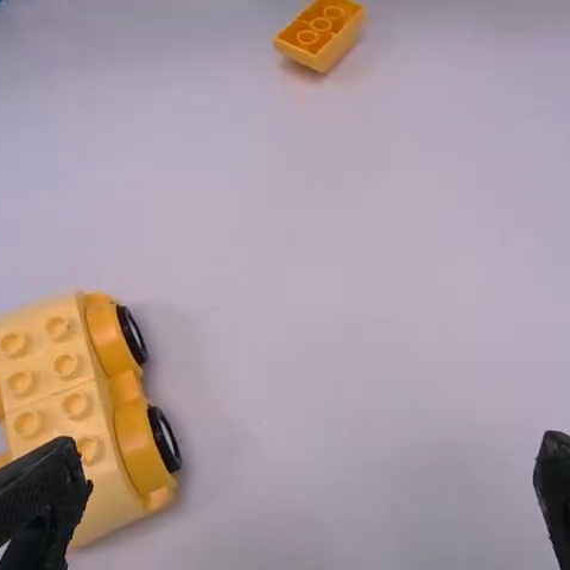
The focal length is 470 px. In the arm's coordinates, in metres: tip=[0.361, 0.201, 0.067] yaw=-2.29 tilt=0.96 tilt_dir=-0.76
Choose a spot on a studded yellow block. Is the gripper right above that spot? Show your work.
Studded yellow block: at (42, 380)
Spot straight below the gripper: (295, 504)
Error right in the picture ≈ -0.092 m
Error up in the picture ≈ 0.037 m
Picture right, in the arm's axes = (cos(yaw), sin(yaw)) = (cos(-2.29), sin(-2.29)) = (-0.659, -0.752)
Picture up, in the arm's axes = (-sin(yaw), cos(yaw)) = (0.752, -0.659)
Move = error right × picture right + error up × picture up = -0.092 × (-0.659, -0.752) + 0.037 × (0.752, -0.659) = (0.088, 0.045) m
Goal = tip + move = (0.361, 0.201) + (0.088, 0.045) = (0.449, 0.246) m
Length of the move = √(0.088² + 0.045²) = 0.099 m
Lined up (within 0.02 m)? 0.099 ≥ 0.02, so no
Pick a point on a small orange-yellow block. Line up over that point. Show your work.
Small orange-yellow block: at (322, 35)
Spot straight below the gripper: (295, 504)
Error right in the picture ≈ 0.015 m
Error up in the picture ≈ 0.273 m
Picture right, in the arm's axes = (cos(yaw), sin(yaw)) = (cos(-2.29), sin(-2.29)) = (-0.659, -0.752)
Picture up, in the arm's axes = (-sin(yaw), cos(yaw)) = (0.752, -0.659)
Move = error right × picture right + error up × picture up = 0.015 × (-0.659, -0.752) + 0.273 × (0.752, -0.659) = (0.195, -0.191) m
Goal = tip + move = (0.361, 0.201) + (0.195, -0.191) = (0.556, 0.010) m
Length of the move = √(0.195² + (-0.191)²) = 0.273 m
Lined up already (within 0.02 m)? 0.273 ≥ 0.02, so no
